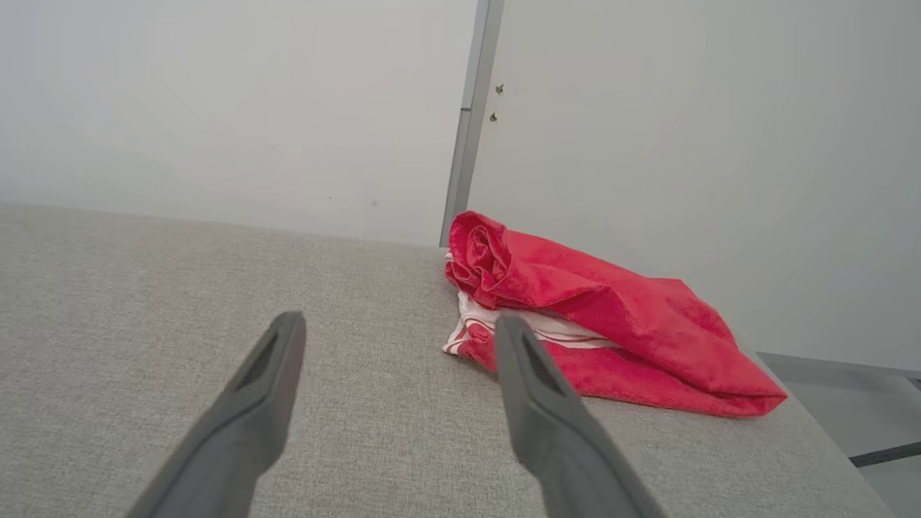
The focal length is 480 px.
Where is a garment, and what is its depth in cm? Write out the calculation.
Pixel: (608, 323)
Opposite edges: (447, 279), (783, 390)
Size in pixels = √((783 − 447)² + (390 − 279)²) = 354 px
Real size ≈ 23.1 cm
Depth = focal length × real size ÷ size in pixels = 480 × 23.1 ÷ 354 = 31.3 cm
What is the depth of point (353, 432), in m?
0.245
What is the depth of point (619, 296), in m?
0.299
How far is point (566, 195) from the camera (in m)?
0.750
